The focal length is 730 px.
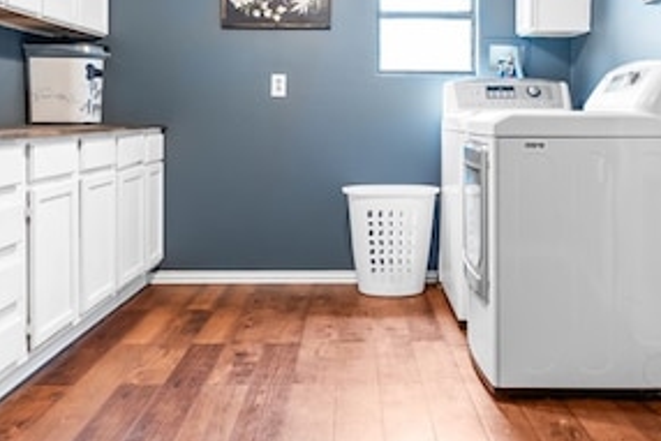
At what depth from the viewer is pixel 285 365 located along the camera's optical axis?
271 centimetres

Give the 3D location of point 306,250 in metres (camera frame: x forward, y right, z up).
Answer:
(4.02, -0.12, -0.15)

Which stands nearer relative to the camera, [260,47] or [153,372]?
[153,372]

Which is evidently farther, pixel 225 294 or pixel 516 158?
pixel 225 294

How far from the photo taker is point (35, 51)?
3.57m

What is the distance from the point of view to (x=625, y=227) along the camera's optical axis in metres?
2.29

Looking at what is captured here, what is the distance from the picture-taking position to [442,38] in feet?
12.9

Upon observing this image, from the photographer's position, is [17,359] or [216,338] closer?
[17,359]

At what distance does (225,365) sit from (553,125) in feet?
4.68

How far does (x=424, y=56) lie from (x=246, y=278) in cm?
155

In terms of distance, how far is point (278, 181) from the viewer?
397 centimetres

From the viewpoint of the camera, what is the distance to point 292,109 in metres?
3.93

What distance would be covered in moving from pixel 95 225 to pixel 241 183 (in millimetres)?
1071

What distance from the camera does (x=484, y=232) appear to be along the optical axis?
8.14 ft

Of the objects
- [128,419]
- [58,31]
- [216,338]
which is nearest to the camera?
[128,419]

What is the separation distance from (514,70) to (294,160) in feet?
4.21

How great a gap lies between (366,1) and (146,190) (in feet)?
4.98

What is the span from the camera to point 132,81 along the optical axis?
3936mm

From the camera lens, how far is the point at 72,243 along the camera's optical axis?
2.82m

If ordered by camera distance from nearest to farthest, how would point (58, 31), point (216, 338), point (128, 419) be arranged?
point (128, 419), point (216, 338), point (58, 31)

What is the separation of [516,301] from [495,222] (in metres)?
0.26

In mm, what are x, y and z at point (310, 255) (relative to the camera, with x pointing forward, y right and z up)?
(4024, -99, -170)

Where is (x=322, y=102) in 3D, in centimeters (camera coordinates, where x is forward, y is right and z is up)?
(392, -4, 65)
